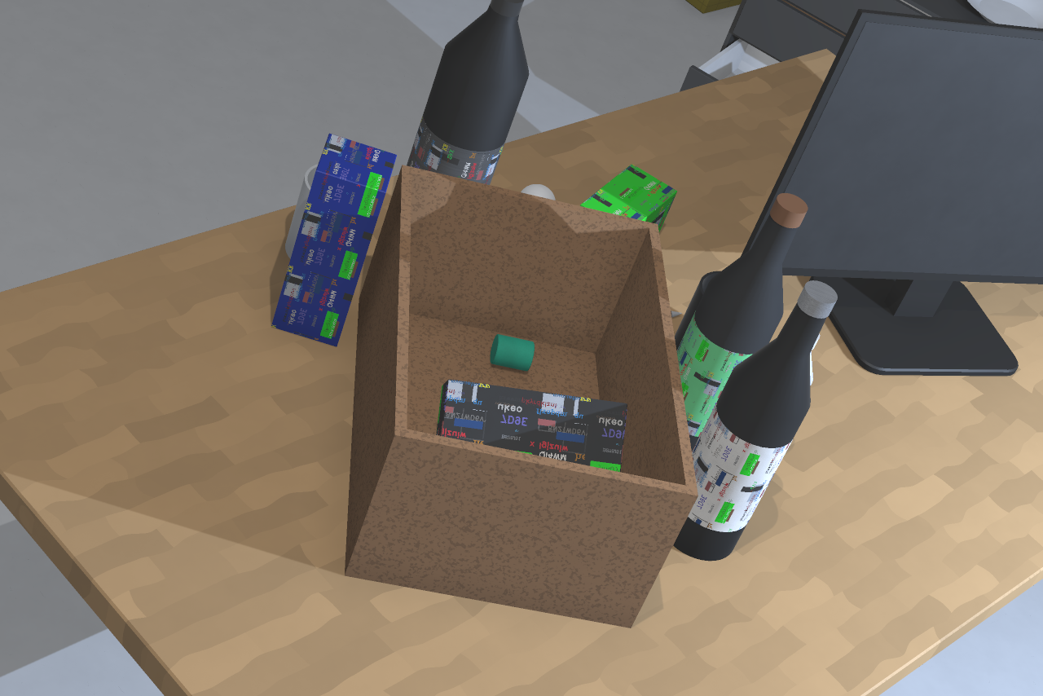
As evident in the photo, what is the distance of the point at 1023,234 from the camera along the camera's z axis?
6.930ft

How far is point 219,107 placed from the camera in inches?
131.42

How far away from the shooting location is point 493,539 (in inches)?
62.64

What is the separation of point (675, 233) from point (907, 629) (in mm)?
588

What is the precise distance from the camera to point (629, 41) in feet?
13.037

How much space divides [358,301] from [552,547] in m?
0.416

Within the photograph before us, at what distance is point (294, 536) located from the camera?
163.0 cm

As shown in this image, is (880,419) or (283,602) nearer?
(283,602)

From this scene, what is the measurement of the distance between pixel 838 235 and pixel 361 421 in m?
0.606

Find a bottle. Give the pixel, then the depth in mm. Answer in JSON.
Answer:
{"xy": [753, 429], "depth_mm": 1662}

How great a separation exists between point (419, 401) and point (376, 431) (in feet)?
0.675

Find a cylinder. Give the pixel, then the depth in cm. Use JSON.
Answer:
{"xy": [512, 352], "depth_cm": 186.7}

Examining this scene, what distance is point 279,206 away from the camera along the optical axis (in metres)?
3.171

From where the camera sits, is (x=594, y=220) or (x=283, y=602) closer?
(x=283, y=602)

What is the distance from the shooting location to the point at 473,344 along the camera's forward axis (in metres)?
1.899

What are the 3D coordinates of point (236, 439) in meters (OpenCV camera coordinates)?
(-0.257, 0.083, 1.699)

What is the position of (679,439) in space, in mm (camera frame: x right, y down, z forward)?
(135, 79, 1614)

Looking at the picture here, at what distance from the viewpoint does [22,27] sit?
3.341 metres

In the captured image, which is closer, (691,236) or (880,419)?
(880,419)
